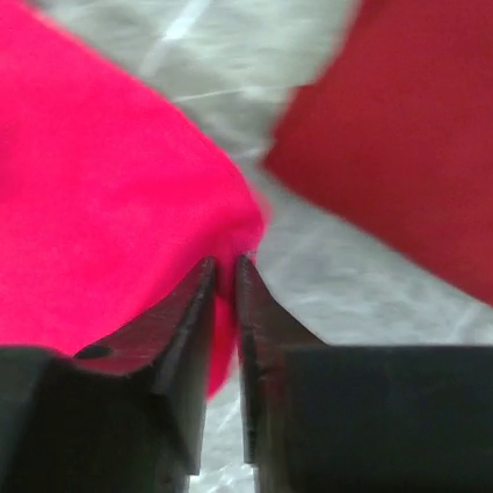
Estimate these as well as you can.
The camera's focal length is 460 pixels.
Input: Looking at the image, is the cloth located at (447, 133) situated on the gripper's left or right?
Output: right
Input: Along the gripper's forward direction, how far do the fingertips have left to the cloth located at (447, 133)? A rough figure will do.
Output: 3 inches
